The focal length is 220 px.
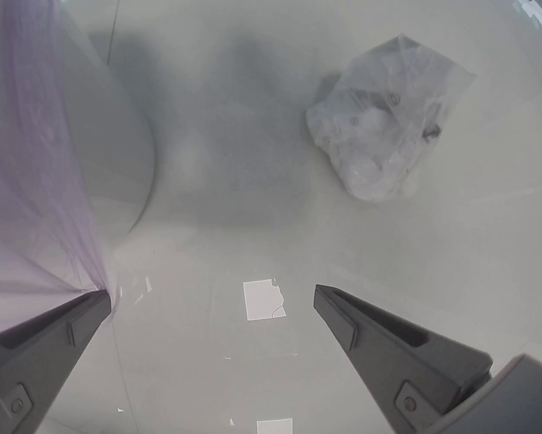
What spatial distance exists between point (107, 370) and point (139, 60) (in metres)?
0.348

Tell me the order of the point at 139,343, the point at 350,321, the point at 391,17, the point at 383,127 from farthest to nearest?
1. the point at 391,17
2. the point at 139,343
3. the point at 383,127
4. the point at 350,321

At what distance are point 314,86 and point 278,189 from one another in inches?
4.36

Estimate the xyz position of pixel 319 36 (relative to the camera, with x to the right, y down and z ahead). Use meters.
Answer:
(0.067, -0.197, 0.207)

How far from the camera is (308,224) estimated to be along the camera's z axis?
0.195m

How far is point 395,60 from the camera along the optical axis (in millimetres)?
122

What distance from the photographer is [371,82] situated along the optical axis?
141 mm

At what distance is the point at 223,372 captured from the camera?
0.598 feet

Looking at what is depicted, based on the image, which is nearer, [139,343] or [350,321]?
[350,321]

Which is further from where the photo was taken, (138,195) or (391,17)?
(391,17)

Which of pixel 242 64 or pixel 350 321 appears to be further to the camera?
pixel 242 64

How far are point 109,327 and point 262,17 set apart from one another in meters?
0.378

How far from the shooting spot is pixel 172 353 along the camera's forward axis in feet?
0.584

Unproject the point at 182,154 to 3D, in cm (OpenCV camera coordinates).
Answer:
(-7.9, -5.6, 18.6)

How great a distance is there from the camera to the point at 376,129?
0.494 ft

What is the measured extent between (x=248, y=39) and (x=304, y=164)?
15.2 cm

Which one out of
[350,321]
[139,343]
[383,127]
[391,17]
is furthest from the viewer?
[391,17]

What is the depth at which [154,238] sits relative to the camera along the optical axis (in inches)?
7.12

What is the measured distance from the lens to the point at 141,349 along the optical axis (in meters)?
0.175

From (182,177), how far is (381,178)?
16.3 cm

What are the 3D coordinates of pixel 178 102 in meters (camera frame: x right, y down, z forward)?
(-0.087, -0.113, 0.188)

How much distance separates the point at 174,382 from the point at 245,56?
1.095ft

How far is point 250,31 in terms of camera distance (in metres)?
0.200
